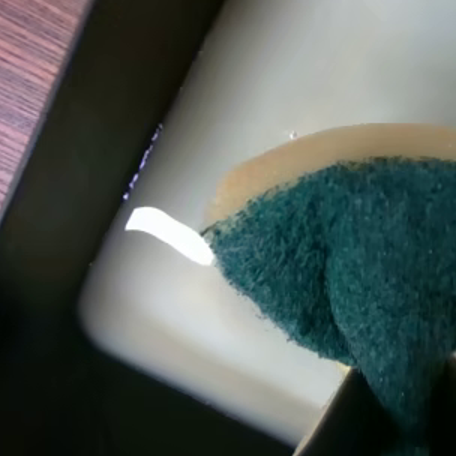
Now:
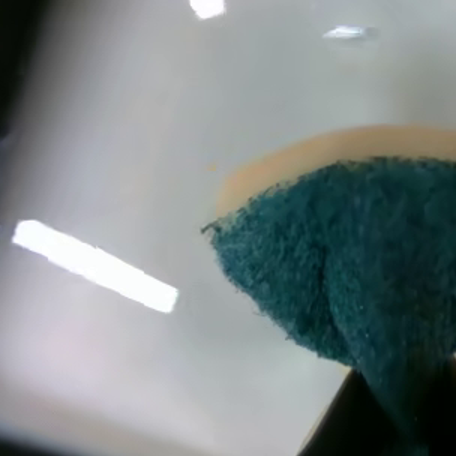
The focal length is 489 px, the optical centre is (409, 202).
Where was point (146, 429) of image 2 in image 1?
[261, 381]
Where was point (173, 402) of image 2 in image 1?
[291, 359]
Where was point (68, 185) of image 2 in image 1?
[232, 136]
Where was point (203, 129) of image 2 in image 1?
[371, 96]
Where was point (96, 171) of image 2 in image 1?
[261, 126]
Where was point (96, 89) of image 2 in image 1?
[276, 45]
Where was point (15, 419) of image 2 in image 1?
[144, 353]
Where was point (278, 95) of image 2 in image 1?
[452, 70]
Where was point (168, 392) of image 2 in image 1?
[289, 349]
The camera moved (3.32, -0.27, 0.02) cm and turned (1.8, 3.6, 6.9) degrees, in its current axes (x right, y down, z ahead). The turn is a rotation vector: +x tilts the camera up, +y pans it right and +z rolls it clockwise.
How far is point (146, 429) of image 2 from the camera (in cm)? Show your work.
In image 1: (261, 381)
Lens distortion: small
With the camera's turn undone = (261, 381) rotated by (-1.8, -3.6, -6.9) degrees = (249, 421)
Parallax in x = 249 − 146 = 103 px
Pixels from centre = 249 − 409 = -160 px
Depth = (focal length × move right − pixels from centre × move ahead) ÷ parallax = (489 × 3.32 − (-160) × 0.02) ÷ 103 = (1623.48 − (-3.2)) ÷ 103 = 1626.68 ÷ 103 = 15.8 cm
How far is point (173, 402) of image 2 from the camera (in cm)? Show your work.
In image 1: (291, 359)
Lens distortion: small
With the camera's turn undone = (291, 359) rotated by (-1.8, -3.6, -6.9) degrees = (278, 394)
Parallax in x = 278 − 173 = 105 px
Pixels from centre = 278 − 409 = -131 px
Depth = (focal length × move right − pixels from centre × move ahead) ÷ parallax = (489 × 3.32 − (-131) × 0.02) ÷ 105 = (1623.48 − (-2.62)) ÷ 105 = 1626.1 ÷ 105 = 15.5 cm
